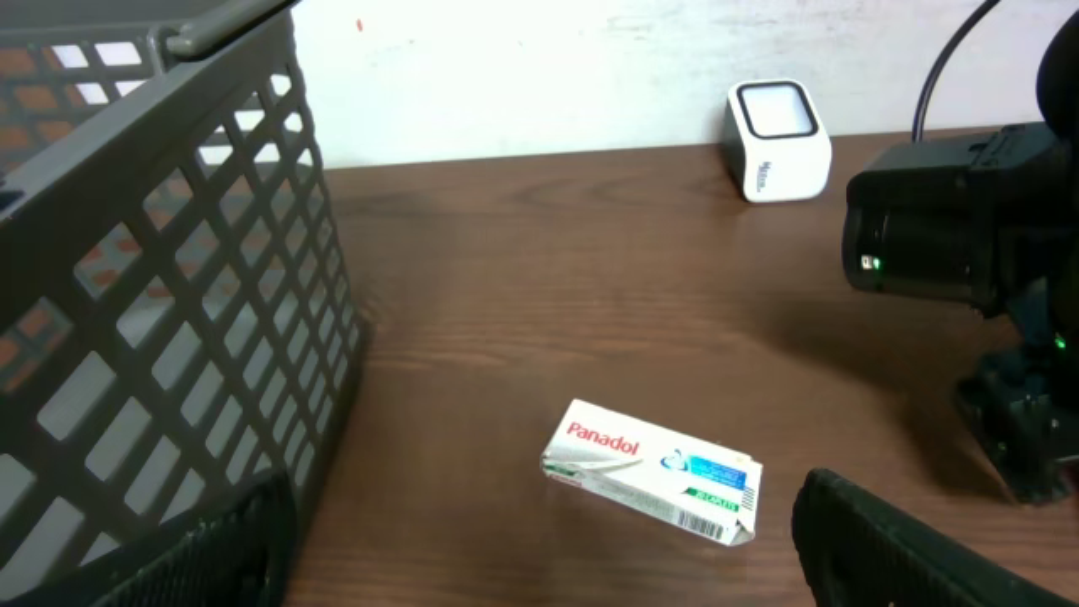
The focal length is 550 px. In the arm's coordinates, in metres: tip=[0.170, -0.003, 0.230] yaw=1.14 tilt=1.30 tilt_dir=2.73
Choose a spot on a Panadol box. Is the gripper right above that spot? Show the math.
Panadol box: at (687, 481)
Going straight down, the gripper lands: below the picture
Error right in the picture: about 0.073 m
Error up in the picture: about 0.126 m
Picture right, in the arm's axes = (cos(yaw), sin(yaw)) = (cos(1.14), sin(1.14)) = (0.418, 0.909)
Picture up, in the arm's axes = (-sin(yaw), cos(yaw)) = (-0.909, 0.418)
Move = error right * picture right + error up * picture up = 0.073 * (0.418, 0.909) + 0.126 * (-0.909, 0.418) = (-0.084, 0.119) m
Goal = tip + move = (0.170, -0.003) + (-0.084, 0.119) = (0.086, 0.116) m
Length of the move = sqrt((-0.084)^2 + 0.119^2) = 0.146 m
Lined up (within 0.02 m)? 0.146 >= 0.02, so no
